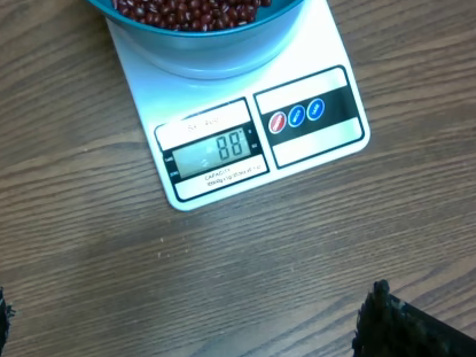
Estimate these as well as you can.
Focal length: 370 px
Distance, please: fingertips to the display. I need it in centimetres. No need to be exact. Reply in plain English.
Answer:
The distance from the fingertips to the display is 18 cm.
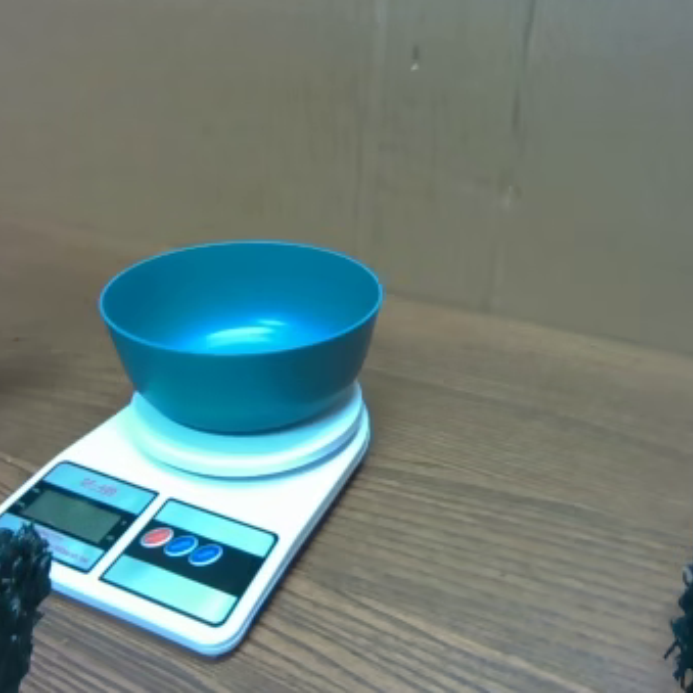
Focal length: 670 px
Distance, please: fingertips to the bright blue bowl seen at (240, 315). I need it in centimetres. No need to be exact. Reply in plain English.
Answer:
The distance from the fingertips to the bright blue bowl is 40 cm.
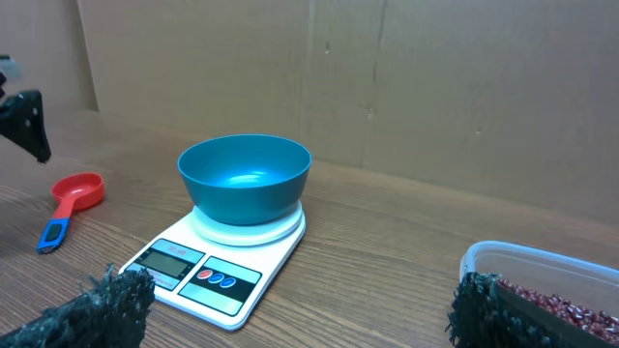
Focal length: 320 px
Distance, please: fingertips to the white scale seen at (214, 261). I need it in centimetres. No need to be exact. Reply in plain English.
Answer:
The distance from the fingertips to the white scale is 27 cm.
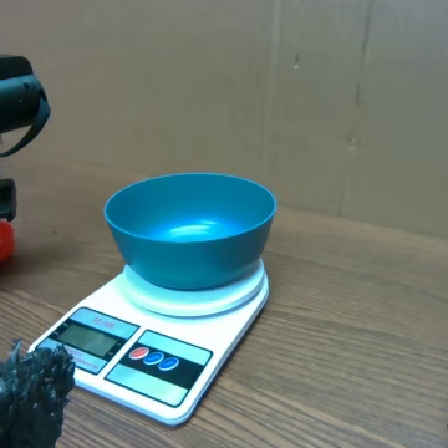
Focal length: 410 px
Distance, please: fingertips to the white scale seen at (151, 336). I need it in centimetres. No need to be exact. Reply in plain English.
Answer:
The distance from the fingertips to the white scale is 27 cm.
